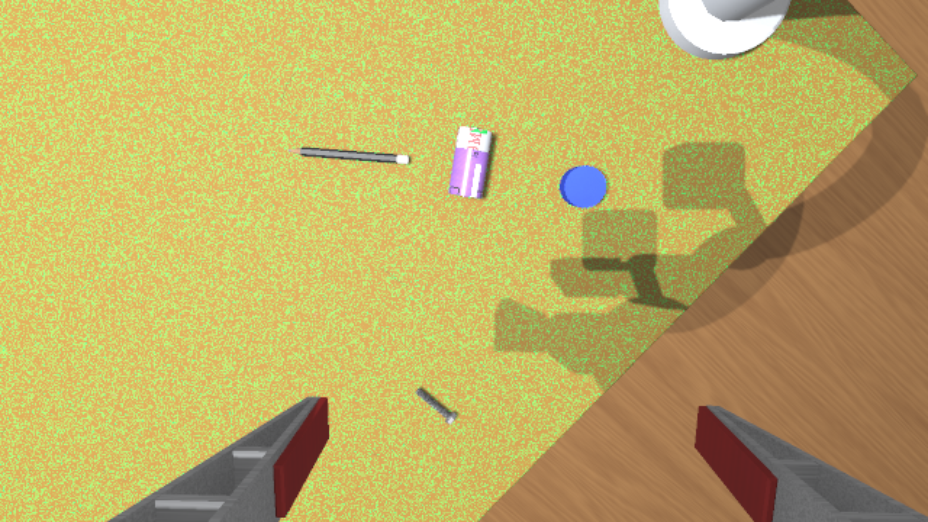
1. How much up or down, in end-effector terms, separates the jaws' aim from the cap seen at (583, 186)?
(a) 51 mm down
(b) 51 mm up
b
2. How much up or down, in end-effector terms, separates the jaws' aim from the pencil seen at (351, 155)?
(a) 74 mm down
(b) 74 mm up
b
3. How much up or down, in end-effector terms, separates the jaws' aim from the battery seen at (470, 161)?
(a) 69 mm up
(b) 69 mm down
a
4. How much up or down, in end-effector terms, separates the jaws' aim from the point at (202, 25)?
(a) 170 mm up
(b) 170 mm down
a
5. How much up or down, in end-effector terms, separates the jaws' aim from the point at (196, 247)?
2 mm up
